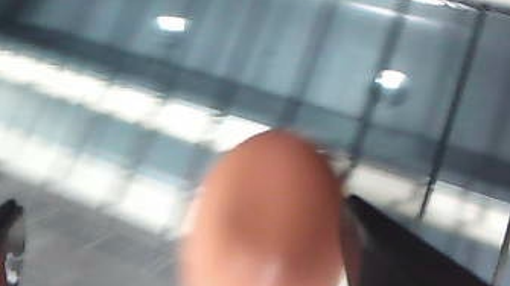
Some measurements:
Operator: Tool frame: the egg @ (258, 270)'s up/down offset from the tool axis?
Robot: down by 4.7 centimeters
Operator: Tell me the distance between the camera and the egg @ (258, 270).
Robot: approximately 18.3 centimeters
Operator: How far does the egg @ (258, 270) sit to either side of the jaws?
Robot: right by 2.0 centimeters
